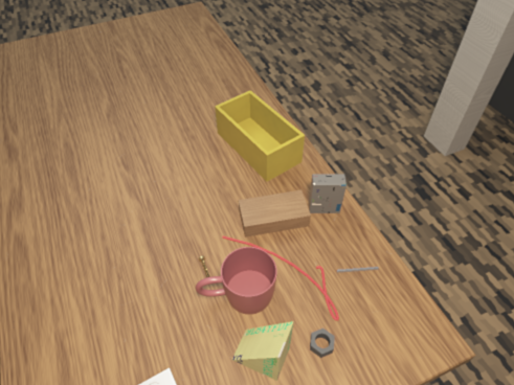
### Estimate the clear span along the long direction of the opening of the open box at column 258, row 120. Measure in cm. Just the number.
16

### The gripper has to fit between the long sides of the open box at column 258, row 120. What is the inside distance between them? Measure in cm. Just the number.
8

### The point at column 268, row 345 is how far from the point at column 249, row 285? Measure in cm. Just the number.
13

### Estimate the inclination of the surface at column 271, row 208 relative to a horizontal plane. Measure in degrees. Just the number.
0

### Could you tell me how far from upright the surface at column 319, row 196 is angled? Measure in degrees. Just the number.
0

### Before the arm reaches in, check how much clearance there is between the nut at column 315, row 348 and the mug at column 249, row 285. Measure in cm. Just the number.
7

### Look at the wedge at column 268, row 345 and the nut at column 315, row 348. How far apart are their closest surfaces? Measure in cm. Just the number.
3

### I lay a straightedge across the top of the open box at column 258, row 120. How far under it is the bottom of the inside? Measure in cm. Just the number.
7

